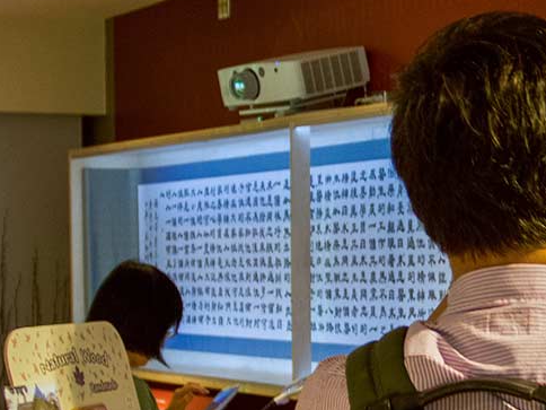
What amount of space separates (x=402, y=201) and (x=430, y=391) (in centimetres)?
312

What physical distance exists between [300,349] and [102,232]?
1.48 metres

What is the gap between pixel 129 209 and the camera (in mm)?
5577

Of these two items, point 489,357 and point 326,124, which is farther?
point 326,124

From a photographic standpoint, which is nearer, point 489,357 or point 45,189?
point 489,357

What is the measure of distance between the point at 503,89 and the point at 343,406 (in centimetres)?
23

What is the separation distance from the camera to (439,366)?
36.0 inches

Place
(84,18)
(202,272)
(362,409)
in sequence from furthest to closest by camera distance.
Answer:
(84,18), (202,272), (362,409)

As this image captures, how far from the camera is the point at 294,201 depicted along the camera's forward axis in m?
4.46

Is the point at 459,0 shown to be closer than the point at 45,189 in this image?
Yes

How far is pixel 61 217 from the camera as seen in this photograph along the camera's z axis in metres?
6.79

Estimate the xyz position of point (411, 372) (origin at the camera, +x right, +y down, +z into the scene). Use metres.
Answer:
(0.09, 0.10, 0.92)

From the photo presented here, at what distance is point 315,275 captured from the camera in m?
4.40

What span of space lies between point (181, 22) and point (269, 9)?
2.28 ft

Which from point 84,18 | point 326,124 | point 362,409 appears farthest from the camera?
point 84,18

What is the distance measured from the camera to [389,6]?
456 cm

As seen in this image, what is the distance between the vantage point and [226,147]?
4.85 m

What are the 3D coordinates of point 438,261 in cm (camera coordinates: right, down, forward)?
(43, 15, 384)

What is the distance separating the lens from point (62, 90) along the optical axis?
646 centimetres

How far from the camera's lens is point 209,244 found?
16.5 ft

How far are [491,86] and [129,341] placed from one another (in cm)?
291

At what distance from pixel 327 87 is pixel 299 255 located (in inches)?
20.6

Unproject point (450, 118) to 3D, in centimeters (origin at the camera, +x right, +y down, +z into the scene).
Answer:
(11, -6, 95)
